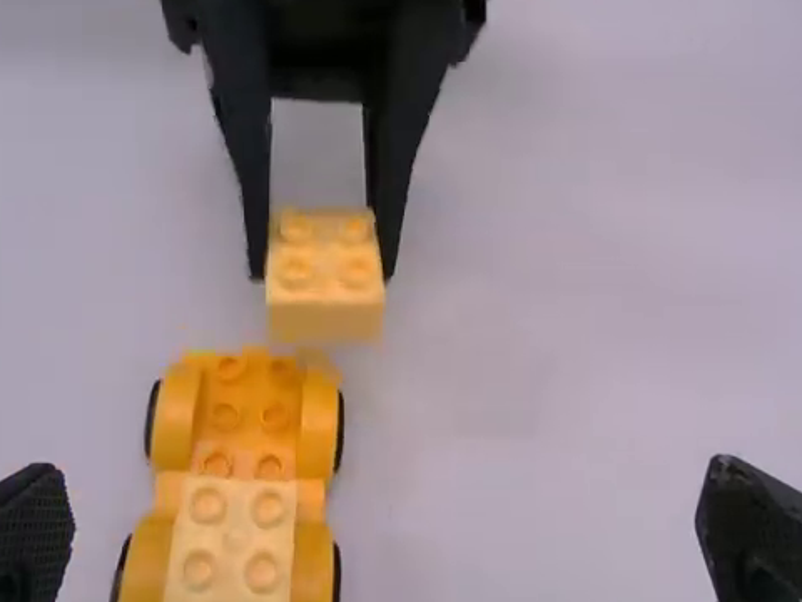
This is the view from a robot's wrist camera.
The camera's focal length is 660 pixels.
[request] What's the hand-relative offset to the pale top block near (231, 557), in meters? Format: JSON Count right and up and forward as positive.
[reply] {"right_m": -0.039, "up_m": -0.070, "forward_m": 0.047}
